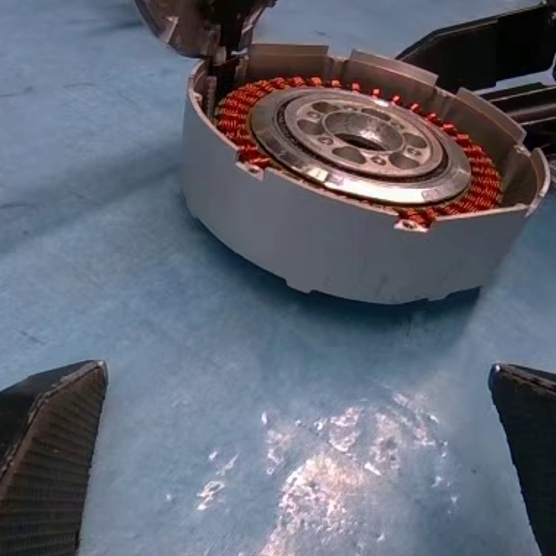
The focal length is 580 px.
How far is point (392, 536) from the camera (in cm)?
10.2
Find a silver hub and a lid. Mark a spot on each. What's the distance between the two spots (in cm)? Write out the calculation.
Silver hub: pixel (362, 147), depth ≈ 14.8 cm
Lid: pixel (199, 12), depth ≈ 14.1 cm
Difference in the image plane ≈ 5.2 cm
Depth difference = 14.8 − 14.1 = 0.7 cm
Distance = √(difference in the image plane² + depth difference²) = √(5.2² + 0.7²) = 5.2 cm
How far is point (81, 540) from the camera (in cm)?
9.1
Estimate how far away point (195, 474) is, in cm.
10.3
